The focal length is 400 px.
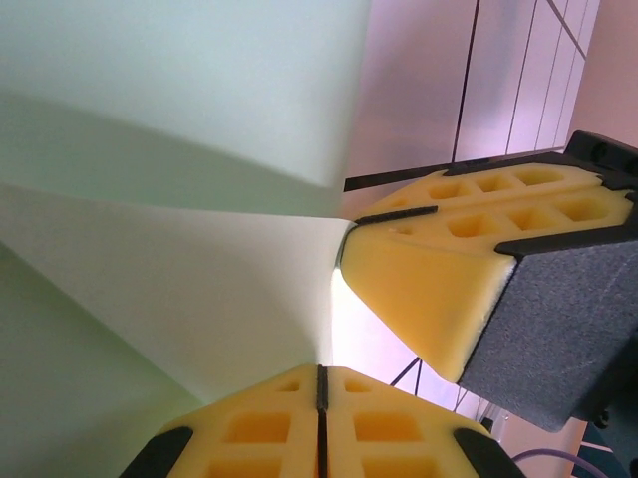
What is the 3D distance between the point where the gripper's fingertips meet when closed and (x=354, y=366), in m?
0.058

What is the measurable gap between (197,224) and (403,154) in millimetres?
87

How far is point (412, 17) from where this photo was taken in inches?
4.83

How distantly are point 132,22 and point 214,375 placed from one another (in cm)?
7.1

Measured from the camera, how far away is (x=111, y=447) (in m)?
0.073

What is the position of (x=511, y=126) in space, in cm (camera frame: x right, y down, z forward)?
(12.6, -7.4, 25.3)

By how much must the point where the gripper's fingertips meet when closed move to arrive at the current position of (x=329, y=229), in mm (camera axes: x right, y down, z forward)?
(2, -38, 18)

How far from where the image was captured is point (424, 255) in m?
0.087

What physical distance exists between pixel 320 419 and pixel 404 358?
5.15 inches

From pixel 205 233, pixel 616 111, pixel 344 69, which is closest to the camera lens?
pixel 205 233

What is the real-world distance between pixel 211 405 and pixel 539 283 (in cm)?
6.8

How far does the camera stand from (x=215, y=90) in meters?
0.073

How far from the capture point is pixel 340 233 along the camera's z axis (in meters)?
0.110

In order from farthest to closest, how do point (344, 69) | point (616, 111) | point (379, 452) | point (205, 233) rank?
point (616, 111) > point (344, 69) > point (205, 233) > point (379, 452)

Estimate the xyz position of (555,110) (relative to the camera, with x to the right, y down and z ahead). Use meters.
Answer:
(0.227, -0.125, 0.371)

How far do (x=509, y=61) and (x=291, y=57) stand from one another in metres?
0.182

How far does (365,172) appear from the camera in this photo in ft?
0.401

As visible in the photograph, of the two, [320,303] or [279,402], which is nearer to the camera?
[279,402]

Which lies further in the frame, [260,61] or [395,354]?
[395,354]

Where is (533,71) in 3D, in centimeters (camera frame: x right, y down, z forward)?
(14.8, -11.6, 26.7)

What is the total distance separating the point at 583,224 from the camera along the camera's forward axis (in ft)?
0.270

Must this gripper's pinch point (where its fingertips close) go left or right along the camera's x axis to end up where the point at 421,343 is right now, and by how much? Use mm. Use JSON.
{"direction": "right", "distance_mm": 23}

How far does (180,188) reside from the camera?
7.2cm

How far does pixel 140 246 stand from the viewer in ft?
0.225

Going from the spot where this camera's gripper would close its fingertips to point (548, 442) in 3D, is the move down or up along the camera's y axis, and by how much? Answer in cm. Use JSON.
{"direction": "down", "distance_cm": 29.2}

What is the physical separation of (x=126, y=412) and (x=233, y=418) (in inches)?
0.86

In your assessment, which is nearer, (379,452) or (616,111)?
(379,452)
